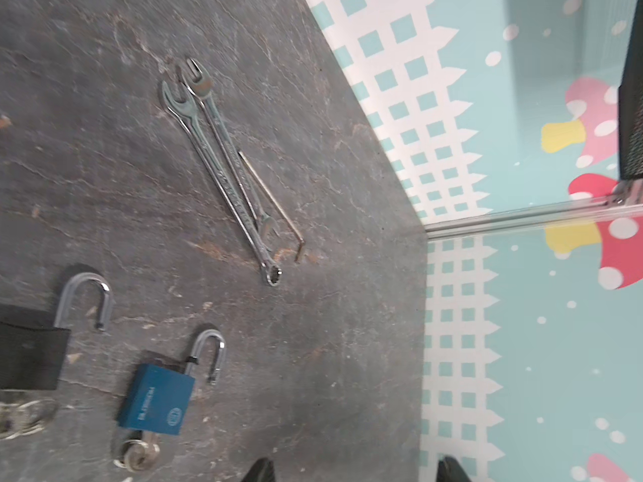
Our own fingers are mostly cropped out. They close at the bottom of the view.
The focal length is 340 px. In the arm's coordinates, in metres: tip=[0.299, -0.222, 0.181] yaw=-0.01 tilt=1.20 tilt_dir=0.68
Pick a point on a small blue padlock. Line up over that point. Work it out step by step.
Small blue padlock: at (157, 402)
Where the gripper would land: (44, 425)
Gap right in the image ≈ 0.048 m
Gap up in the image ≈ 0.004 m
Image right, in the arm's axes = (cos(yaw), sin(yaw)) = (cos(-0.01), sin(-0.01)) = (1.000, -0.010)
Image up, in the arm's axes = (-sin(yaw), cos(yaw)) = (0.010, 1.000)
Move = gap right × image right + gap up × image up = 0.048 × (1.000, -0.010) + 0.004 × (0.010, 1.000) = (0.048, 0.004) m
New position = tip + move = (0.299, -0.222) + (0.048, 0.004) = (0.347, -0.218) m
Length of the move = √(0.048² + 0.004²) = 0.048 m
Lined up before moving (within 0.02 m)? 0.048 ≥ 0.02, so no
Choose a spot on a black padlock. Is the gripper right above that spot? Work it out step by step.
Black padlock: at (19, 353)
Where the gripper would land: (44, 425)
Gap right in the image ≈ -0.018 m
Gap up in the image ≈ 0.033 m
Image right, in the arm's axes = (cos(yaw), sin(yaw)) = (cos(-0.01), sin(-0.01)) = (1.000, -0.010)
Image up, in the arm's axes = (-sin(yaw), cos(yaw)) = (0.010, 1.000)
Move = gap right × image right + gap up × image up = -0.018 × (1.000, -0.010) + 0.033 × (0.010, 1.000) = (-0.018, 0.033) m
New position = tip + move = (0.299, -0.222) + (-0.018, 0.033) = (0.281, -0.189) m
Length of the move = √((-0.018)² + 0.033²) = 0.038 m
Lined up (within 0.02 m)? 0.038 ≥ 0.02, so no
